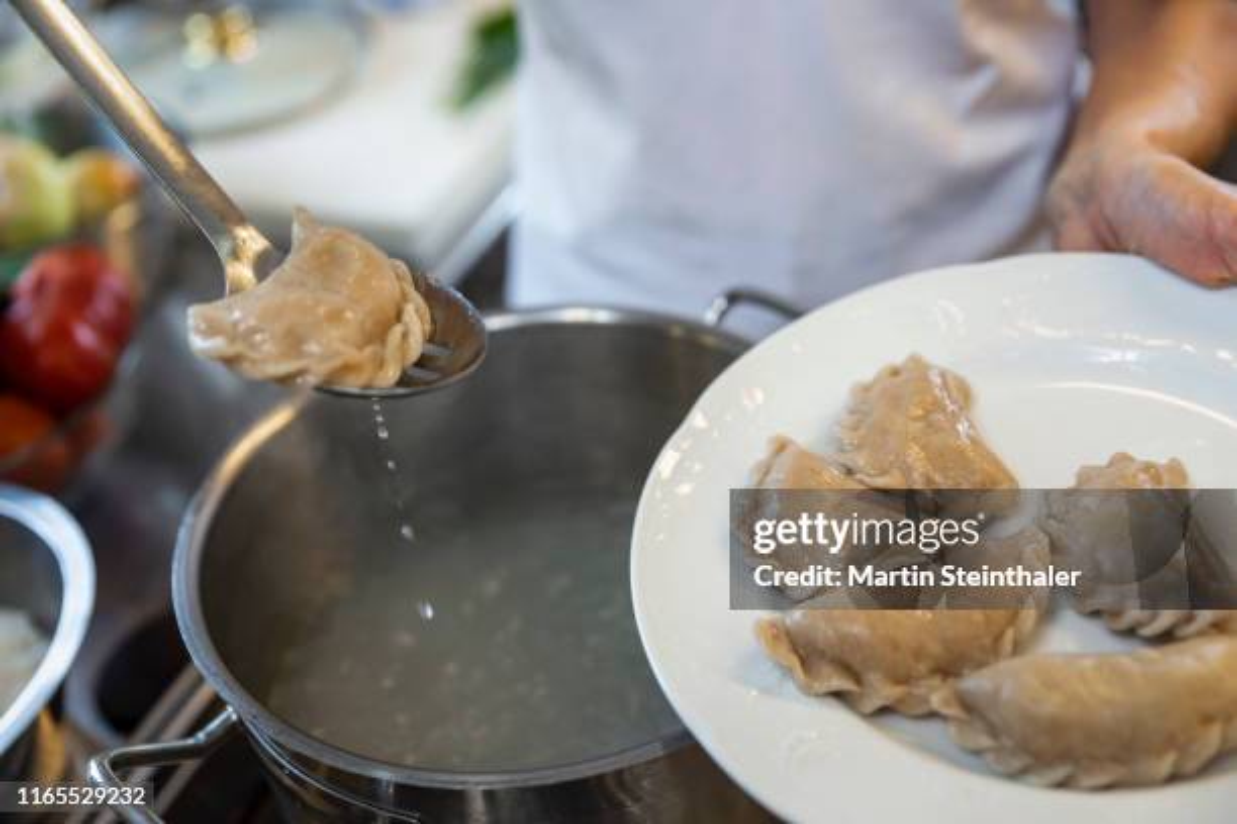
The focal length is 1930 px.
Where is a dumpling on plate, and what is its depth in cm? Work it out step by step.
Location: (898, 643)
Opposite edges: (779, 663), (1037, 614)
Size in the image = √((1037 − 779)² + (663 − 614)²) = 263 px
Physical size ≈ 9.1 cm
Depth = focal length × physical size ÷ size in the image = 1930 × 9.1 ÷ 263 = 66.8 cm
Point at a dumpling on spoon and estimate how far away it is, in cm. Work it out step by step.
Location: (320, 316)
Opposite edges: (191, 332), (425, 303)
Size in the image = √((425 − 191)² + (332 − 303)²) = 236 px
Physical size ≈ 8.8 cm
Depth = focal length × physical size ÷ size in the image = 1930 × 8.8 ÷ 236 = 72.0 cm
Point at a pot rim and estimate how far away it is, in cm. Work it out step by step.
Location: (306, 742)
Opposite edges: (229, 705), (730, 334)
Size in the image = √((730 − 229)² + (705 − 334)²) = 623 px
Physical size ≈ 23.4 cm
Depth = focal length × physical size ÷ size in the image = 1930 × 23.4 ÷ 623 = 72.5 cm
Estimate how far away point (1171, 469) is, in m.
0.697
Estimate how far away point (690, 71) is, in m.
0.896
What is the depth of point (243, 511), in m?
0.818
